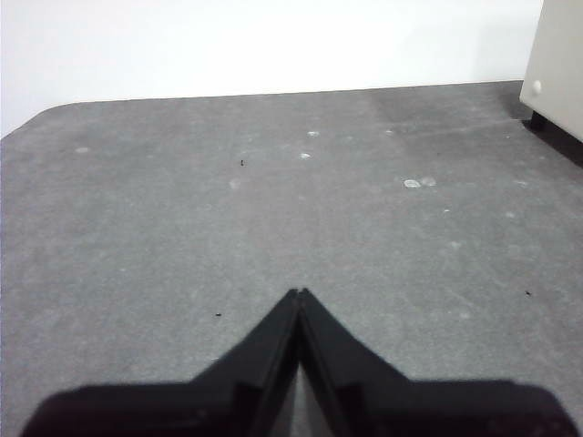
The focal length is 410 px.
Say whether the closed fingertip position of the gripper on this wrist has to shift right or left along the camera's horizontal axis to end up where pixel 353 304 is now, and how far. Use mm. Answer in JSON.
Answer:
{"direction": "right", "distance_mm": 38}

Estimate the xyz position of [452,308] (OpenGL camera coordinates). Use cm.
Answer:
(10.7, -6.2, -28.7)

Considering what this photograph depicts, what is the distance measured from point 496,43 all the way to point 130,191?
0.636 meters

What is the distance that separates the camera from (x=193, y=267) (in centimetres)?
33.2

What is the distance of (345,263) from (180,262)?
0.134m

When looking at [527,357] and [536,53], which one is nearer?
[527,357]

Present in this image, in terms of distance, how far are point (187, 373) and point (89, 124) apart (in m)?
0.499

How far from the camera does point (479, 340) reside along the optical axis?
26.3 centimetres

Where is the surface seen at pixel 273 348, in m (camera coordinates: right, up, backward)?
(-0.005, -0.029, -0.092)

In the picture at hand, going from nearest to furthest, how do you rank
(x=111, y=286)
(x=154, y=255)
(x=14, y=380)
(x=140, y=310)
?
1. (x=14, y=380)
2. (x=140, y=310)
3. (x=111, y=286)
4. (x=154, y=255)

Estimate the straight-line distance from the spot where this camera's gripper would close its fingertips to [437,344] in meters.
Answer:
0.171

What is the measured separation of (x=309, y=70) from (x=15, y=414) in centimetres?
62.7

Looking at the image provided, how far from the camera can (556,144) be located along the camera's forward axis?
0.502 m

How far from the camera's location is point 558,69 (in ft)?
1.546

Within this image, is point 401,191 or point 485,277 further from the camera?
point 401,191

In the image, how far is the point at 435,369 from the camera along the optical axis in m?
0.247

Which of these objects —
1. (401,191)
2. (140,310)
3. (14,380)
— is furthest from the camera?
(401,191)

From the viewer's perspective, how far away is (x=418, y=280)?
31.1 centimetres

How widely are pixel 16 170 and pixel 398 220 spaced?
1.448 feet

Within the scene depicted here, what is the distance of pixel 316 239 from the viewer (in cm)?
35.8

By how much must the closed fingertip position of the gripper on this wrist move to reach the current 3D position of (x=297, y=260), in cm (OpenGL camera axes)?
(-0.2, -0.4, -21.2)

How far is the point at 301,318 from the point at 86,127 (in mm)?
607

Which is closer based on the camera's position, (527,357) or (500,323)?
(527,357)

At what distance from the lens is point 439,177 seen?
44.3cm

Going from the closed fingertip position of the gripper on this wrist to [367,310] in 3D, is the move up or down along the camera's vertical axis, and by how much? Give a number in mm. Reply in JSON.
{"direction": "down", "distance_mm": 34}

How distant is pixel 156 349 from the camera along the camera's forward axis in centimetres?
26.5

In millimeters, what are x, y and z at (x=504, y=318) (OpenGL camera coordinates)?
(138, -66, -278)
